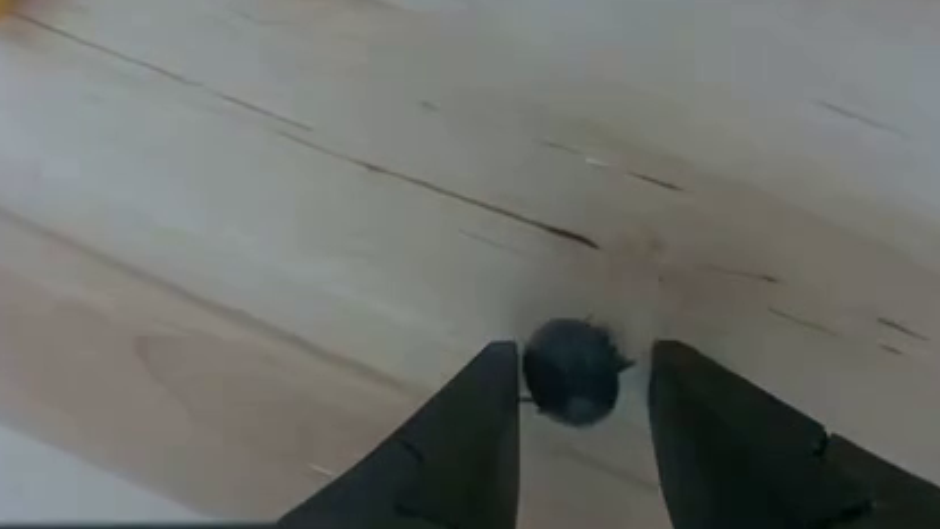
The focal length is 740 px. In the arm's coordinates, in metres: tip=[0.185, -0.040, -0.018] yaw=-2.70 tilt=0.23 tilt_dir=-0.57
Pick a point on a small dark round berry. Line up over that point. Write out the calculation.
Small dark round berry: at (571, 368)
Going straight down, the gripper lands at: (589, 367)
Offset right in the image ≈ -0.002 m
Offset up in the image ≈ 0.002 m
Image right, in the arm's axes = (cos(yaw), sin(yaw)) = (cos(-2.70), sin(-2.70)) = (-0.904, -0.427)
Image up, in the arm's axes = (-sin(yaw), cos(yaw)) = (0.427, -0.904)
Move = offset right × image right + offset up × image up = -0.002 × (-0.904, -0.427) + 0.002 × (0.427, -0.904) = (0.003, -0.001) m
Goal = tip + move = (0.185, -0.040) + (0.003, -0.001) = (0.188, -0.041) m
Distance to move = √(0.003² + (-0.001)²) = 0.003 m
Lined up already (within 0.02 m)? 0.003 < 0.02, so yes
